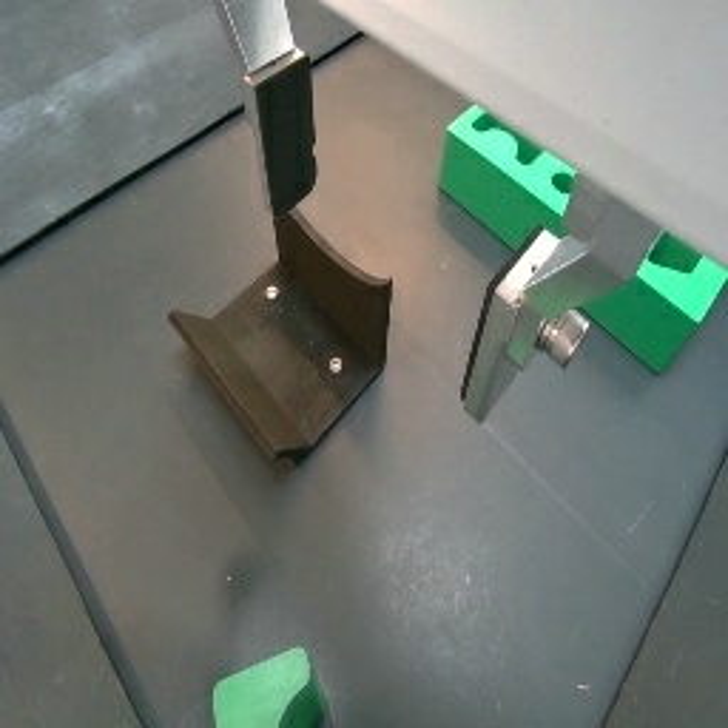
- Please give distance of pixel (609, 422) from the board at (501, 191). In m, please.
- Around 0.167 meters.
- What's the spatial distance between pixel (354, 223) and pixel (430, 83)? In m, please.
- Around 0.203 meters.
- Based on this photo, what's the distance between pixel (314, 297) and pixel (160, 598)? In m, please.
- Around 0.196 meters.
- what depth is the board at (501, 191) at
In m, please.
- Around 0.382 meters.
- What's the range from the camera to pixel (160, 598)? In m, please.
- Around 0.269 meters.
